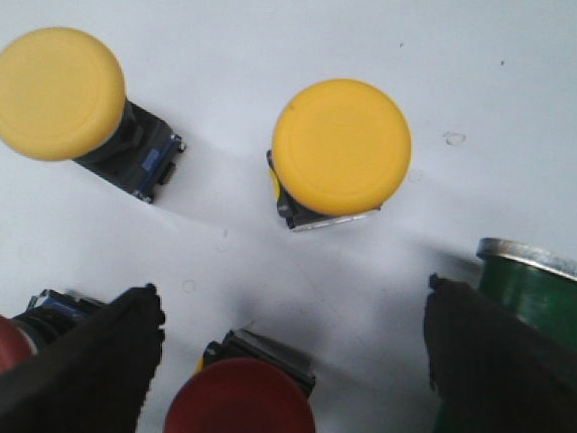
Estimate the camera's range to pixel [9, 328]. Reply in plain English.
13.0 cm from the camera.
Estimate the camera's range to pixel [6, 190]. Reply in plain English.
20.8 cm from the camera.
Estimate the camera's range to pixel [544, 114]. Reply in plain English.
21.2 cm from the camera.
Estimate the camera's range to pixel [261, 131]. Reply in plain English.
21.1 cm from the camera.
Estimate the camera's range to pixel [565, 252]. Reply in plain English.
20.4 cm from the camera.
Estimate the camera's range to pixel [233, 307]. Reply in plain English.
20.2 cm from the camera.
